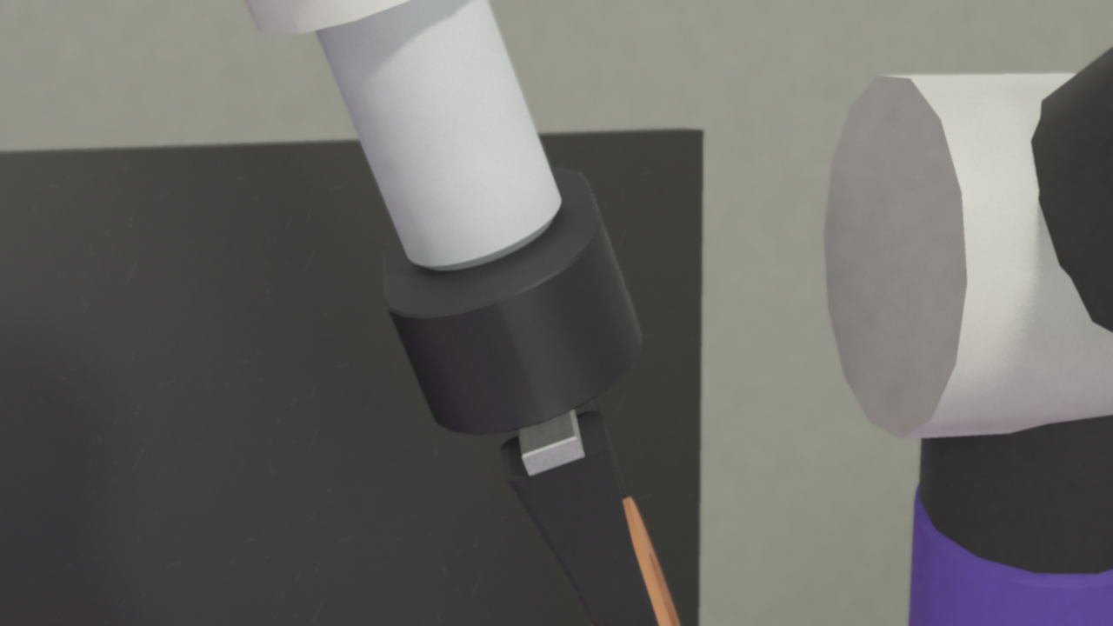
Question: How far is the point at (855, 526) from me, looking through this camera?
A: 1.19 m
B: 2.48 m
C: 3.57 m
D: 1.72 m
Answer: C

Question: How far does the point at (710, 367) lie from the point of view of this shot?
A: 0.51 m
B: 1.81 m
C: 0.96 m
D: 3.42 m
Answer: D

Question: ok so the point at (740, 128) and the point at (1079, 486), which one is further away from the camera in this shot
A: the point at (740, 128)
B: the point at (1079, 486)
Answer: A

